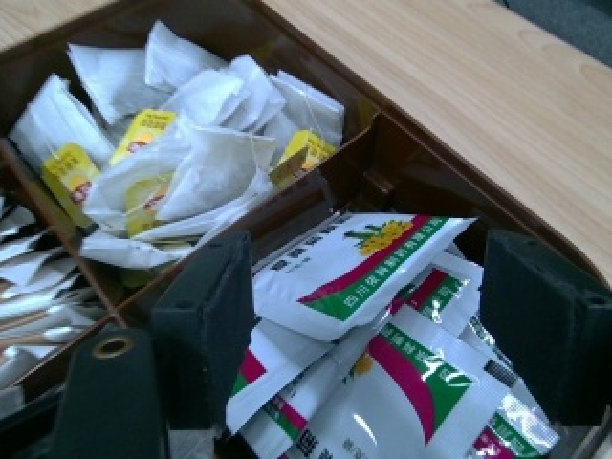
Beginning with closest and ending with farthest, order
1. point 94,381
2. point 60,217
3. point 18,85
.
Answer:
point 94,381 < point 60,217 < point 18,85

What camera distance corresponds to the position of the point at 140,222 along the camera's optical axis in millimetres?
166

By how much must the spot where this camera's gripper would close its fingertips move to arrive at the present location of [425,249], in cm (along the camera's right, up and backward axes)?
(2.7, -0.1, -3.5)

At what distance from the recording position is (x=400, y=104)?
0.249 metres

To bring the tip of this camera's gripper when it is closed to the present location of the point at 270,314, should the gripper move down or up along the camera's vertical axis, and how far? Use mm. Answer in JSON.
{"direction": "down", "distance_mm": 24}

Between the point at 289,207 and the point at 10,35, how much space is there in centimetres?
24.7

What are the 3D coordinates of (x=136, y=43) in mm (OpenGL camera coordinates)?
(-84, 93, -211)

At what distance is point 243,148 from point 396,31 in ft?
0.554

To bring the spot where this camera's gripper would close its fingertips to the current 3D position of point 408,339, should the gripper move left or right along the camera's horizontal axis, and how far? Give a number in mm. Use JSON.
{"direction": "right", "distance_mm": 19}

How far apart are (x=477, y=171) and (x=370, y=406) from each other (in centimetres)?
9.0

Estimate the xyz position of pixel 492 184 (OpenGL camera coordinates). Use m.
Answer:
(0.067, 0.016, -0.145)

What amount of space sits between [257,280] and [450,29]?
0.737ft

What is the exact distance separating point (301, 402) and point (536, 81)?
24.6cm

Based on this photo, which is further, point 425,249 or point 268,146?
point 268,146

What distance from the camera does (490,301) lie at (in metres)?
0.094

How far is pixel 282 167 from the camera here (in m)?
0.168

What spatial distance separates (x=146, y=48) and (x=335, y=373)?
182 mm

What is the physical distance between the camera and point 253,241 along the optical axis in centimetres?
16.9

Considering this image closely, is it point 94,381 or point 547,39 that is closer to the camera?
point 94,381

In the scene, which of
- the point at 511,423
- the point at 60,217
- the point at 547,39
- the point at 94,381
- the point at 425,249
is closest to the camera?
the point at 94,381

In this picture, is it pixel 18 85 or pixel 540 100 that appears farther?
pixel 540 100

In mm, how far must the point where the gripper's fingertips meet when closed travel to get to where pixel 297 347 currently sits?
44

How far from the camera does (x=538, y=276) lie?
7.6 cm

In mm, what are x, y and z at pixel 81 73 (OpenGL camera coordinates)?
(-100, 70, -192)

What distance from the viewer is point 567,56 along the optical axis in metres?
0.265

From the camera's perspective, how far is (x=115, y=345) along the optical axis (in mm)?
67

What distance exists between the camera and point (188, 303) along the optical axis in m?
0.069
